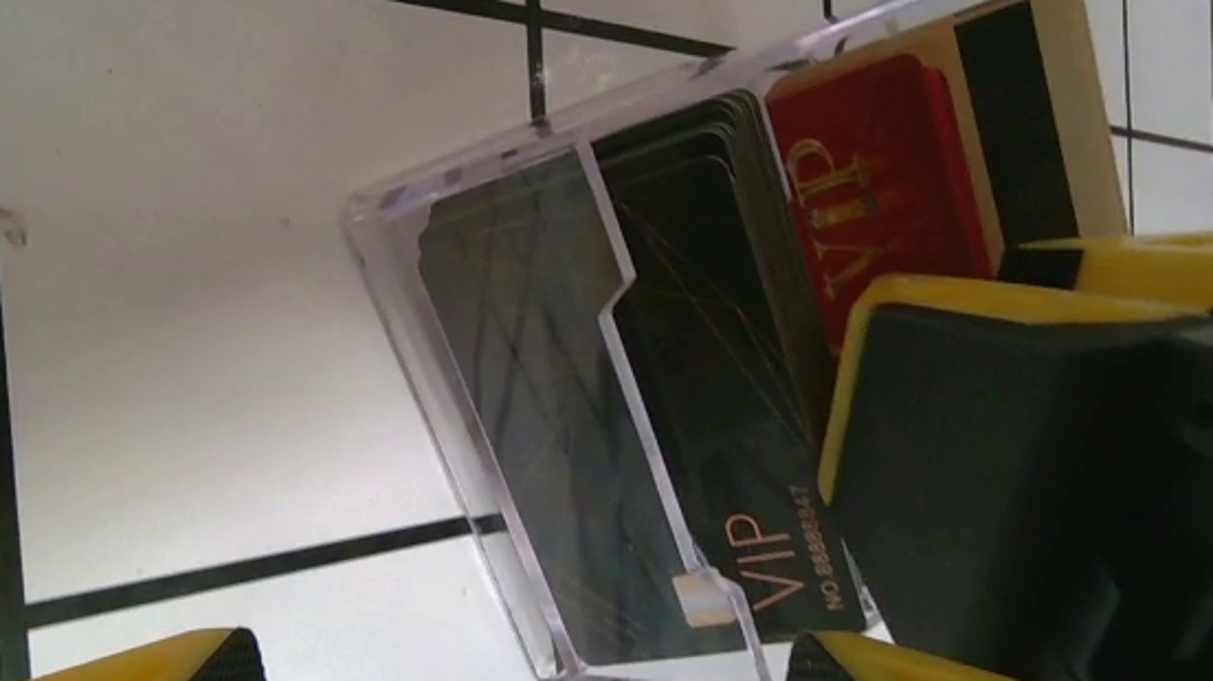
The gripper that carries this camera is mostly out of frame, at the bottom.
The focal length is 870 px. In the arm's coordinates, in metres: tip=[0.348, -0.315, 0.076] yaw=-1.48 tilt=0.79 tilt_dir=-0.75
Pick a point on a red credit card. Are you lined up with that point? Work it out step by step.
Red credit card: pixel (864, 139)
Going straight down, the gripper lands at: (287, 567)
Offset right in the image: about 0.077 m
Offset up in the image: about 0.072 m
Image right, in the arm's axes = (cos(yaw), sin(yaw)) = (cos(-1.48), sin(-1.48)) = (0.091, -0.996)
Image up, in the arm's axes = (-sin(yaw), cos(yaw)) = (0.996, 0.091)
Move = offset right * image right + offset up * image up = 0.077 * (0.091, -0.996) + 0.072 * (0.996, 0.091) = (0.079, -0.070) m
Target = tip + move = (0.348, -0.315) + (0.079, -0.070) = (0.427, -0.385) m
Distance to move = sqrt(0.079^2 + (-0.070)^2) = 0.106 m
Lined up (within 0.02 m)? 0.106 >= 0.02, so no
